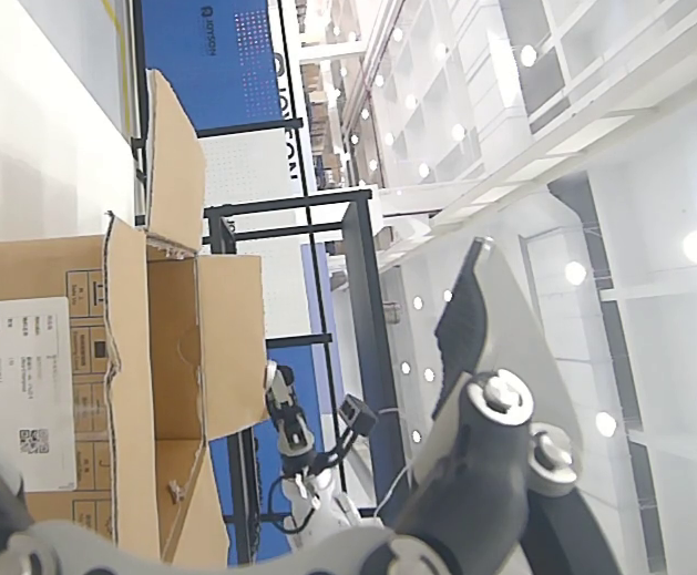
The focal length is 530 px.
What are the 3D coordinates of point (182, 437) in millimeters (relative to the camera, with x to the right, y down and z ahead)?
(-197, 182, 635)

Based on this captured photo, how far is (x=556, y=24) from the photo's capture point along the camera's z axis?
482.6 centimetres

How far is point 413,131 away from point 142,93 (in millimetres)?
3350

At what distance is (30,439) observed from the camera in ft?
1.080

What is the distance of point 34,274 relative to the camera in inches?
12.98

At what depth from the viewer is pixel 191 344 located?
63.7cm

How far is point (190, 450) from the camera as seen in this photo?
1.972ft

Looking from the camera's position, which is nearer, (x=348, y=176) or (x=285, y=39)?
(x=285, y=39)

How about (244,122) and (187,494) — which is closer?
(187,494)

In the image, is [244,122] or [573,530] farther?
[244,122]

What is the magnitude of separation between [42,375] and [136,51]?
11.700ft

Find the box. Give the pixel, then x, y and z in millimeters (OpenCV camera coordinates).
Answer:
(90, 348), at (-171, 44, 336)

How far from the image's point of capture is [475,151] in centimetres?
565.9

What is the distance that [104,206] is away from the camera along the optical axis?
753 millimetres

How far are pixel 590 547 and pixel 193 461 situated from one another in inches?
21.36

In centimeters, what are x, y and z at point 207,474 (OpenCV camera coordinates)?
(-15.0, 20.3, 57.7)

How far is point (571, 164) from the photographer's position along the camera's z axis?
5.279 metres

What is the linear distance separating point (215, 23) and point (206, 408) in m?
3.425
